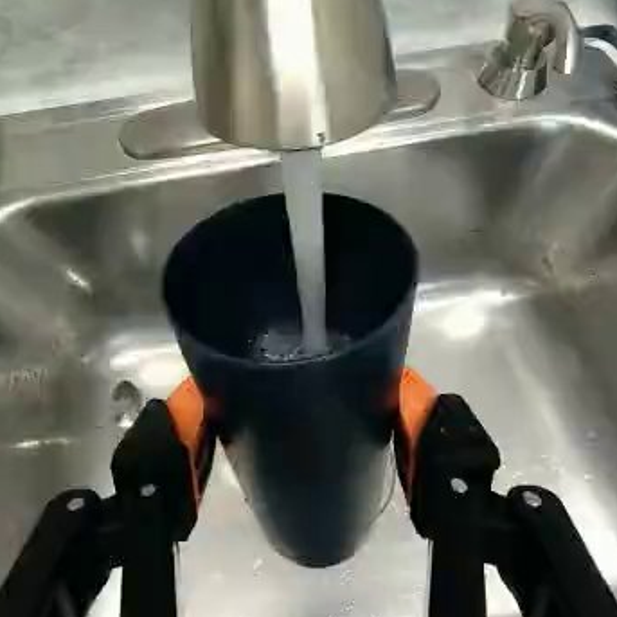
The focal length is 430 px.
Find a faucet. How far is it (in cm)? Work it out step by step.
Location: (292, 65)
Edge pixels: (193, 0), (380, 0)
Apparent size = 380 - 193 = 187 px
Real size ≈ 4.5 cm
Distance = focal length * real size / apparent size = 430 * 4.5 / 187 = 10.3 cm
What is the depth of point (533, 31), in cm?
31.4
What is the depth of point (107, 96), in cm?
37.8
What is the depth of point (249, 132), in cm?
10.2
